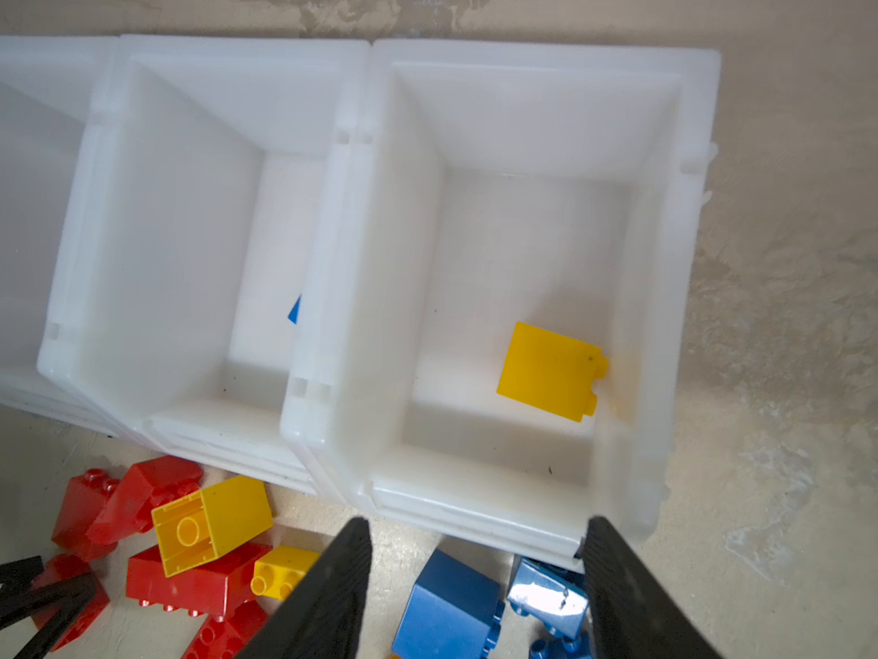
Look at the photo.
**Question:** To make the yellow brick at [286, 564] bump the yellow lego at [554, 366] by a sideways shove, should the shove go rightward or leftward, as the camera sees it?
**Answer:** Rightward.

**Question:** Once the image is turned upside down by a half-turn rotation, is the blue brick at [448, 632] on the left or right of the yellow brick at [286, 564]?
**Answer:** Left.

